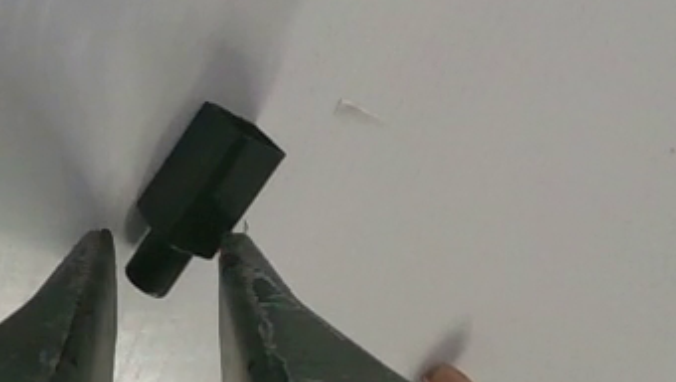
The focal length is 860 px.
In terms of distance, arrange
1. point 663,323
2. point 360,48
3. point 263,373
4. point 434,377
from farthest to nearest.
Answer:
point 663,323 > point 434,377 > point 360,48 > point 263,373

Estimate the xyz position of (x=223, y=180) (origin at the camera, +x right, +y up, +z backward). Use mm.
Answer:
(-19, 2, -138)

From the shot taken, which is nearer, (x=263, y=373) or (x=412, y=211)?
(x=263, y=373)

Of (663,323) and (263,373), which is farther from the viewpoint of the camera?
(663,323)

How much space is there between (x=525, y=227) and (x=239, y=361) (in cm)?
13.2

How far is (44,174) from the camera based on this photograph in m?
0.13

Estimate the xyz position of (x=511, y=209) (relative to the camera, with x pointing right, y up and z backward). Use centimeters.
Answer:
(3.8, -0.4, -20.3)

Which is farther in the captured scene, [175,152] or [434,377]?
[434,377]

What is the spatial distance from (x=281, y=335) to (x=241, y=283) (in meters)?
0.02

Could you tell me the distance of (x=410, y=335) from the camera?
208mm

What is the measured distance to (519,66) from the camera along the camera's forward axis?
0.588 feet

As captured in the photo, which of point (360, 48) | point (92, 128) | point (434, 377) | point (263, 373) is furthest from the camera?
point (434, 377)

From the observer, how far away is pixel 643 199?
0.23 metres

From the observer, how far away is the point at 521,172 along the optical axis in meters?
0.20

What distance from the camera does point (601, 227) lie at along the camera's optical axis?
22.7 cm

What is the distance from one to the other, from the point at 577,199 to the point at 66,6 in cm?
13.8

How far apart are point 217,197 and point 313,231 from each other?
36 mm

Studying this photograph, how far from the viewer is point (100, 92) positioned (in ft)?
0.42

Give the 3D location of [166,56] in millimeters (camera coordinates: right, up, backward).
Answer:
(-27, 21, -133)

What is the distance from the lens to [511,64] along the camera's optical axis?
0.18 m

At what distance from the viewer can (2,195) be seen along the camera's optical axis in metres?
0.13
